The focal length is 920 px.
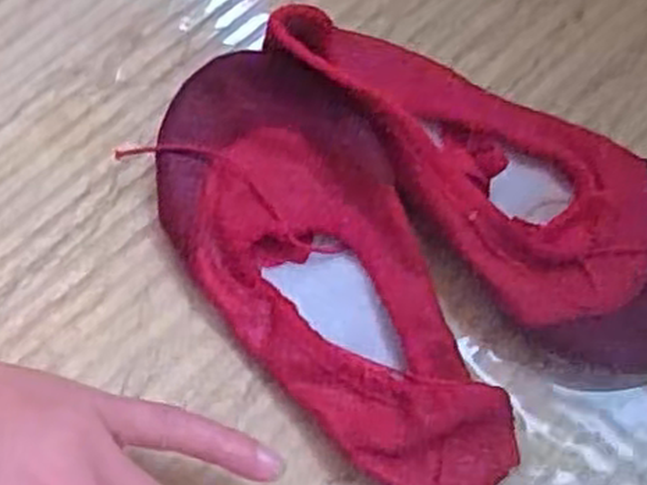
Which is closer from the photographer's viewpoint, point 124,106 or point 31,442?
point 31,442

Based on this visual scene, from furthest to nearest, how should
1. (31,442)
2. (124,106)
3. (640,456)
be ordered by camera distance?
(124,106), (640,456), (31,442)

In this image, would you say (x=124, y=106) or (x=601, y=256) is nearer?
(x=601, y=256)

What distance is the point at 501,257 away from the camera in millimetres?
310

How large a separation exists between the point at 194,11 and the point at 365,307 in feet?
0.467

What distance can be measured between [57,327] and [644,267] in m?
0.205

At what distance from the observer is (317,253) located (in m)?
0.319

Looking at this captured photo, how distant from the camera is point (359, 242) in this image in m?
0.317

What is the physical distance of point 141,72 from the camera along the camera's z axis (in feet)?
1.164

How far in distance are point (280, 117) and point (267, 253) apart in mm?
48

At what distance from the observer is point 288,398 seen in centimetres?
31.0

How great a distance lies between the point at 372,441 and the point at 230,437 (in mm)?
48

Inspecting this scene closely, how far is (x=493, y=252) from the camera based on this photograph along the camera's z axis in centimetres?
30.9

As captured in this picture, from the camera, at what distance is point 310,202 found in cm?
32.0

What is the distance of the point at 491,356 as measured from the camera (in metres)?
0.323

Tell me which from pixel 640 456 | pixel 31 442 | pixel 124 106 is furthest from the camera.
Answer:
pixel 124 106

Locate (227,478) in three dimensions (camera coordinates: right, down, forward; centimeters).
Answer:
(-3.2, 7.9, 30.3)

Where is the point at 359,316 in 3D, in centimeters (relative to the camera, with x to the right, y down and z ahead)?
(1.2, 2.5, 31.2)

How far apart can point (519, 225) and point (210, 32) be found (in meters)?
0.143

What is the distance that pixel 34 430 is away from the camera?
0.259 m

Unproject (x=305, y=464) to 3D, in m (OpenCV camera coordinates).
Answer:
(-0.006, 0.075, 0.307)

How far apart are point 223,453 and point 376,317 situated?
0.234ft

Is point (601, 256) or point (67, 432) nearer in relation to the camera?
point (67, 432)
